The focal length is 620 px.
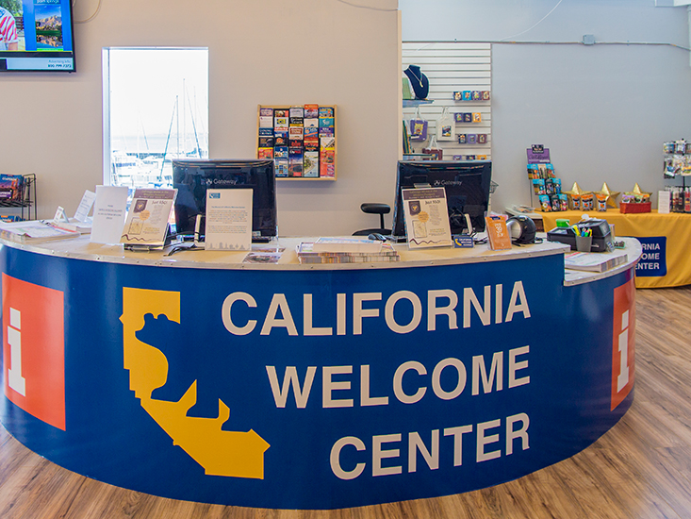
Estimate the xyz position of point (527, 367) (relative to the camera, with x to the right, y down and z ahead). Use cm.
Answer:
(74, 44, 253)

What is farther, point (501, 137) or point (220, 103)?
point (501, 137)

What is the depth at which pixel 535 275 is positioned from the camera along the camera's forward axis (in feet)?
8.33

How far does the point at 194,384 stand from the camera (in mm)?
2358

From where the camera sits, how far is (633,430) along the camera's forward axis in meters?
3.06

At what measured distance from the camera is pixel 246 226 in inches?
107

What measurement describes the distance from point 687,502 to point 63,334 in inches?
102

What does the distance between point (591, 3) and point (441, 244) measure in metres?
5.70

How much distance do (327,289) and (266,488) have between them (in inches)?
31.1

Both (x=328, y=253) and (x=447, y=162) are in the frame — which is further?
(x=447, y=162)

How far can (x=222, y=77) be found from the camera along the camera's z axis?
4783 mm

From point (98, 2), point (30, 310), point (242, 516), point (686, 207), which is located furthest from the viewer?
point (686, 207)

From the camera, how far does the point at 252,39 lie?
475 cm

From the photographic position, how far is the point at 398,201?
10.5 ft

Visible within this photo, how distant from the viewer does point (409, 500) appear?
241cm

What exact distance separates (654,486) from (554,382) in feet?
1.81

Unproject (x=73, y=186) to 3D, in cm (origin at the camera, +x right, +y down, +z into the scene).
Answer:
(-213, -57, 491)

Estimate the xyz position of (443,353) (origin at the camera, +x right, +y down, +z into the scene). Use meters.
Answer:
(0.38, 0.36, 2.38)

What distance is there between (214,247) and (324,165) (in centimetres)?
224

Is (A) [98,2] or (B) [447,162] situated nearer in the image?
(B) [447,162]

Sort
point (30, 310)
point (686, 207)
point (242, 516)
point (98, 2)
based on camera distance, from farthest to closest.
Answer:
point (686, 207), point (98, 2), point (30, 310), point (242, 516)

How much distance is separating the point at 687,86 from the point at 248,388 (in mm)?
6924

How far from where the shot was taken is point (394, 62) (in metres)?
4.73
